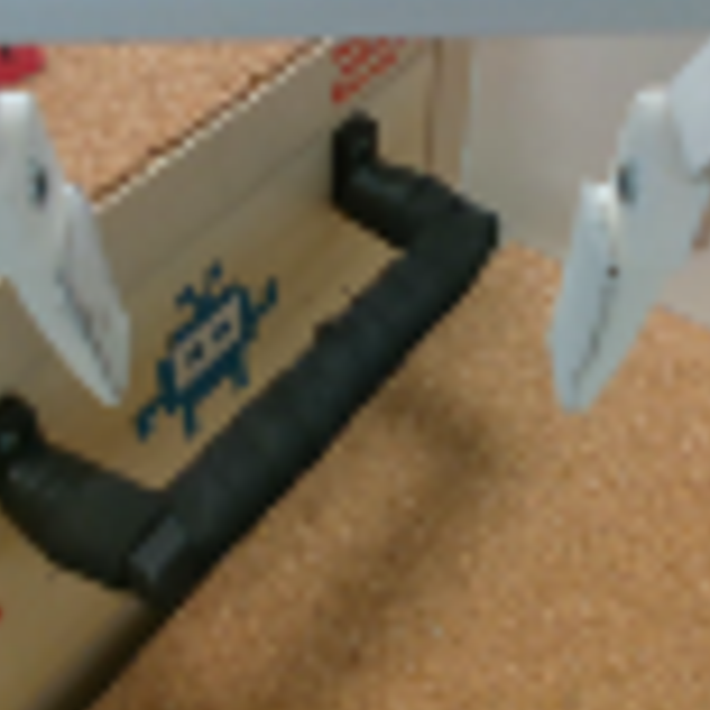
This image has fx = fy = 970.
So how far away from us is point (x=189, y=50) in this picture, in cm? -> 35
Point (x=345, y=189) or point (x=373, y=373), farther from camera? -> point (x=345, y=189)
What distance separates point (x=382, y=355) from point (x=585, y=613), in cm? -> 18
